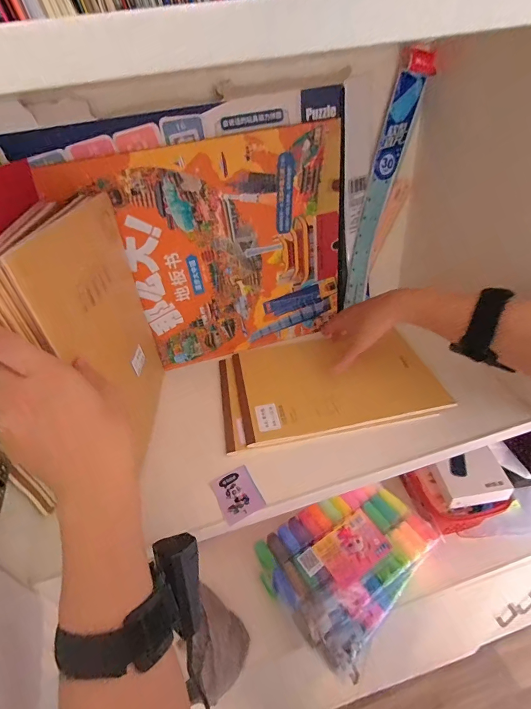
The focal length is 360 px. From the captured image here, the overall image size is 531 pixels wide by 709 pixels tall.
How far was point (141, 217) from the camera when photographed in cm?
42.1

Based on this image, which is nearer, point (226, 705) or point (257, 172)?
point (257, 172)

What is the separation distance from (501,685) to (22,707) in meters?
1.364

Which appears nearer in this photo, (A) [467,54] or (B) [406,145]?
(A) [467,54]

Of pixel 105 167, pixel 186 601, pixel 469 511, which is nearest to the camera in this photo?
pixel 186 601

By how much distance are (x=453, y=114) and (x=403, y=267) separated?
0.225 meters

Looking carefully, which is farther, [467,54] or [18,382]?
[467,54]

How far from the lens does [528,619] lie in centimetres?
107.3

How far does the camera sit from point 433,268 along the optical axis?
566mm

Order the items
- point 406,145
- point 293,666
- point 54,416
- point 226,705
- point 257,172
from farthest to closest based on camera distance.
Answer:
point 293,666 > point 226,705 > point 406,145 > point 257,172 > point 54,416

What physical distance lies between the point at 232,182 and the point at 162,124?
9.3cm

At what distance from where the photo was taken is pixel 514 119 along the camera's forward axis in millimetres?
370

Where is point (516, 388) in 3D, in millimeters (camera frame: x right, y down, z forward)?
(310, 42, 444)

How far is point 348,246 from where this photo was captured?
539 mm

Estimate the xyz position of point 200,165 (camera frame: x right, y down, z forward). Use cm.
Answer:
(-7.3, -21.4, 40.8)

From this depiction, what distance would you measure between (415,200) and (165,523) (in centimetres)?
54.1

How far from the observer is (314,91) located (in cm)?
40.5

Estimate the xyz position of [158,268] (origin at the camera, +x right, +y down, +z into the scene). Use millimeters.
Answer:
(-137, -111, 463)

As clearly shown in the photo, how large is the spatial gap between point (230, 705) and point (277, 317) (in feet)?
3.176

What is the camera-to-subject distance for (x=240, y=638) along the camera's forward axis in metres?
0.597

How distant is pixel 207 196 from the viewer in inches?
16.90

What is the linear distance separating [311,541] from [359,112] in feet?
2.162

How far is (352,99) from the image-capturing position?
0.440m
